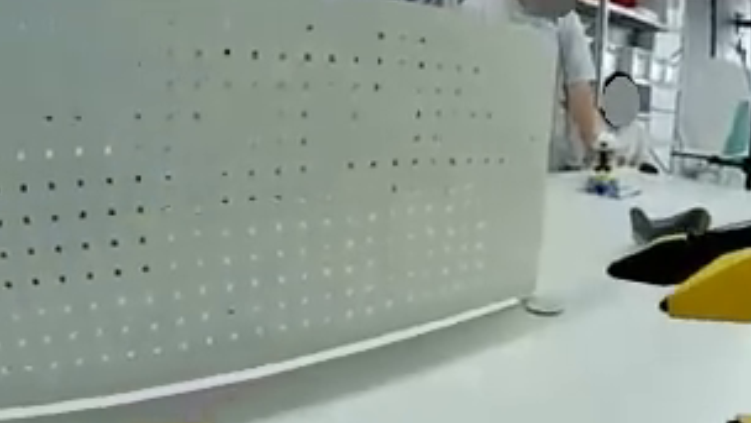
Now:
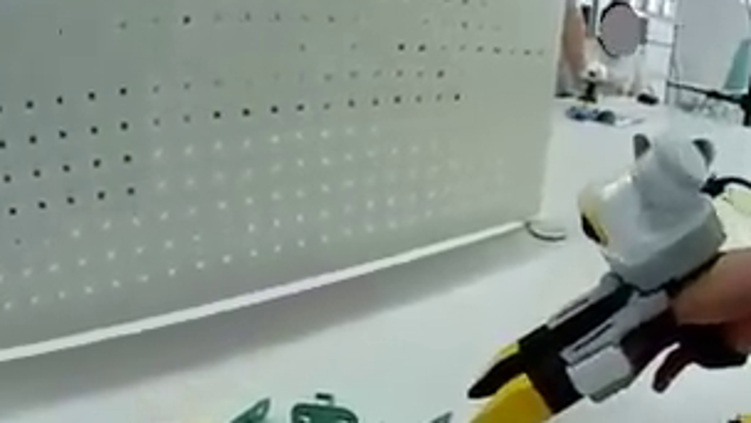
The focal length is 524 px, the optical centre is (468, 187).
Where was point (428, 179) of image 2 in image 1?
[425, 260]
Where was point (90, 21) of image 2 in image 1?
[107, 111]
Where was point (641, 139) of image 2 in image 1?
[636, 212]
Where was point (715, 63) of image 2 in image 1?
[715, 127]
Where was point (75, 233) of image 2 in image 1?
[92, 306]
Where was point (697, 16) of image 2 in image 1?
[697, 81]
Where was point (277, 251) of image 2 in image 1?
[283, 328]
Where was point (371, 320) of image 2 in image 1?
[371, 393]
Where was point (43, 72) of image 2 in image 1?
[64, 157]
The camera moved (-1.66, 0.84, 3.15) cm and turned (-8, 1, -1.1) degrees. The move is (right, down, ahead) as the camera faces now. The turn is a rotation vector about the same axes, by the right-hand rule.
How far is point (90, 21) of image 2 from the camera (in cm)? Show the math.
Same point in image 1: (107, 111)
Lens distortion: too large to triangulate
Depth by eye ≈ 28.9 cm
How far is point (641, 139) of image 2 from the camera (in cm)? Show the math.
Same point in image 1: (636, 212)
Lens distortion: small
Without the rotation = (636, 212) rotated by (8, -1, 1.1) degrees = (627, 142)
Parallax in x = 627 - 641 = -14 px
Pixels from centre = 627 - 468 = 159 px
Depth = (focal length × move right - pixels from centre × move ahead) / parallax = (524 × (-1.66) - 159 × 3.15) / (-14) = (-869.84 - 500.85) / (-14) = -1370.69 / (-14) = 97.9 cm
